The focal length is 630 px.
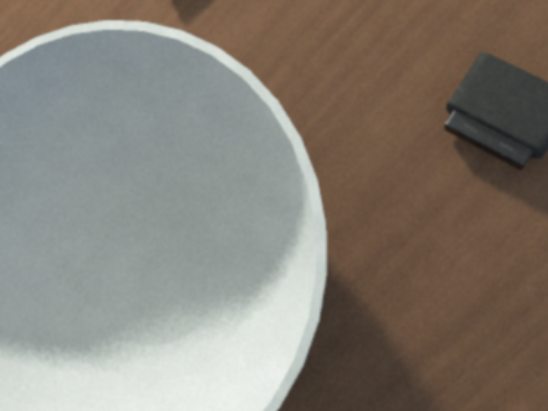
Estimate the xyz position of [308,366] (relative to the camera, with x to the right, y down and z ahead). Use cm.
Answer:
(1.3, 6.0, 23.3)

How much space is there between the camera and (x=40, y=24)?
285 mm

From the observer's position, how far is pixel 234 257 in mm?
242

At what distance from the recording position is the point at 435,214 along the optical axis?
23.3 cm

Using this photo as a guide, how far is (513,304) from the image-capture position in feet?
0.727

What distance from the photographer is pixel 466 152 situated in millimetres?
234

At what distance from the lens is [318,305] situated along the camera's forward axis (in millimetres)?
178

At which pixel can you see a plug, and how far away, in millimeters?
(507,111), 220 millimeters

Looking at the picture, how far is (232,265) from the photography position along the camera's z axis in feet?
0.792

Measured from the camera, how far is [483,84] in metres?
0.223

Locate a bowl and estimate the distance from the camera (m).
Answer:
[105, 261], 0.254 m
